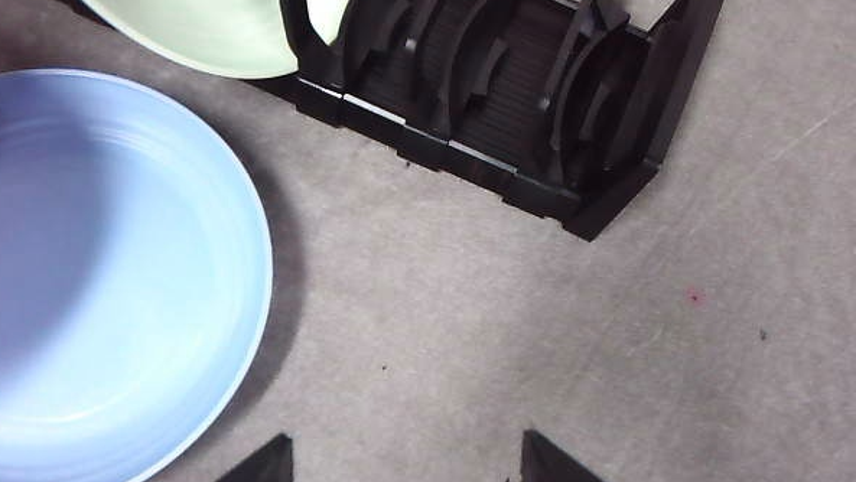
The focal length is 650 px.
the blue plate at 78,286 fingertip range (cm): 23.1
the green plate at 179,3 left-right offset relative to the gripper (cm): left 10.0
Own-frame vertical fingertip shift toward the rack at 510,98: up
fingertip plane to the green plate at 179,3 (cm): 21.4
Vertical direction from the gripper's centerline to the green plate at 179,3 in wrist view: up
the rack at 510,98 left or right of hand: right
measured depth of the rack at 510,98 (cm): 33.6
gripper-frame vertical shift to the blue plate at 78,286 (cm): down 3.0
